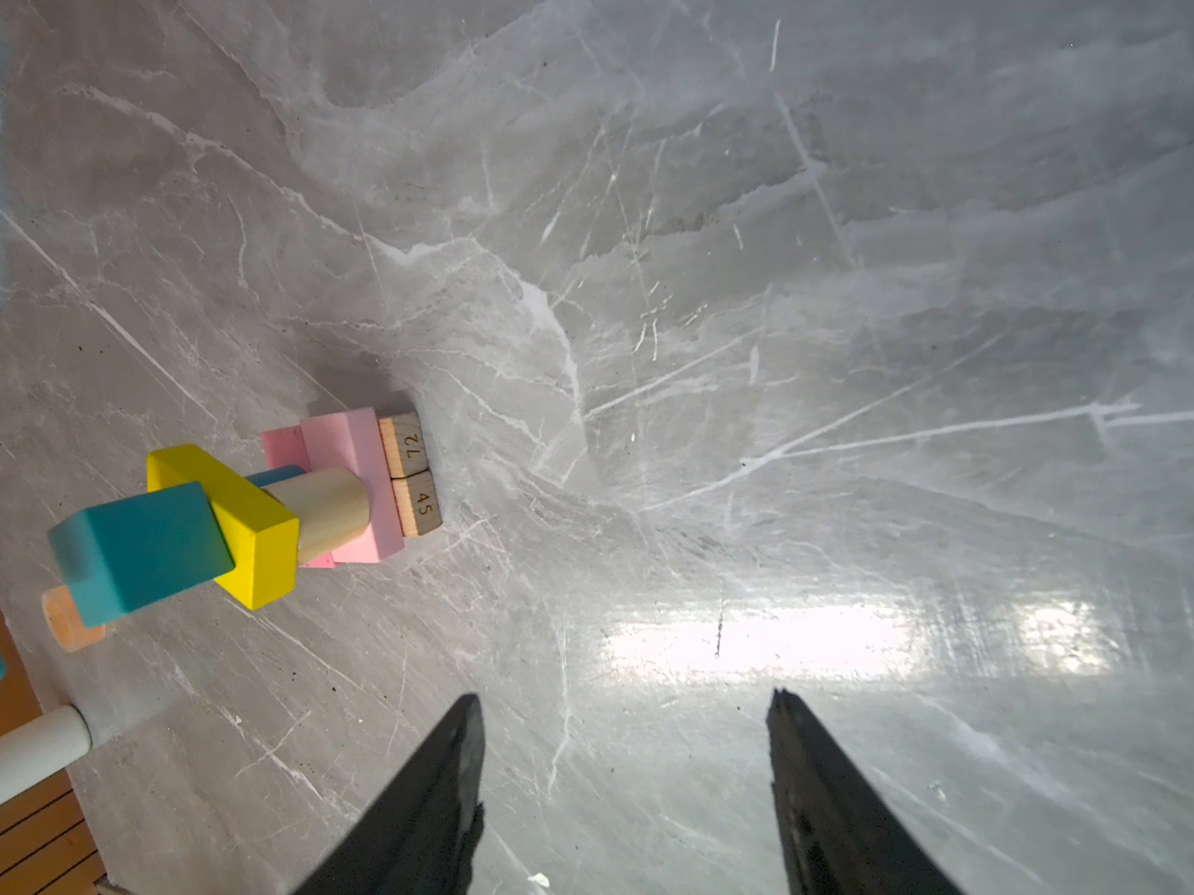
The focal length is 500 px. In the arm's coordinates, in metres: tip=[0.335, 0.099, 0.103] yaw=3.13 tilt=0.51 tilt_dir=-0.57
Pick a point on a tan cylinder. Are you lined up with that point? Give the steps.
Tan cylinder: pixel (327, 498)
Where the gripper would land: (733, 537)
Offset right in the image ≈ -0.143 m
Offset up in the image ≈ 0.008 m
Image right, in the arm's axes = (cos(yaw), sin(yaw)) = (cos(3.13), sin(3.13)) = (-1.000, 0.012)
Image up, in the arm's axes = (-sin(yaw), cos(yaw)) = (-0.012, -1.000)
Move = offset right * image right + offset up * image up = -0.143 * (-1.000, 0.012) + 0.008 * (-0.012, -1.000) = (0.143, -0.010) m
New position = tip + move = (0.335, 0.099) + (0.143, -0.010) = (0.478, 0.089) m
Distance to move = sqrt(0.143^2 + (-0.010)^2) = 0.143 m
Lined up (within 0.02 m)? 0.143 >= 0.02, so no
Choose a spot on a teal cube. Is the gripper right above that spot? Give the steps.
Teal cube: pixel (139, 548)
Where the gripper would land: (733, 537)
Offset right in the image ≈ -0.154 m
Offset up in the image ≈ 0.008 m (measured in the arm's xy plane; from this camera angle, the point appears below the landing spot)
Image right, in the arm's axes = (cos(yaw), sin(yaw)) = (cos(3.13), sin(3.13)) = (-1.000, 0.012)
Image up, in the arm's axes = (-sin(yaw), cos(yaw)) = (-0.012, -1.000)
Move = offset right * image right + offset up * image up = -0.154 * (-1.000, 0.012) + 0.008 * (-0.012, -1.000) = (0.154, -0.010) m
New position = tip + move = (0.335, 0.099) + (0.154, -0.010) = (0.489, 0.089) m
Distance to move = sqrt(0.154^2 + (-0.010)^2) = 0.154 m
Lined up (within 0.02 m)? 0.154 >= 0.02, so no
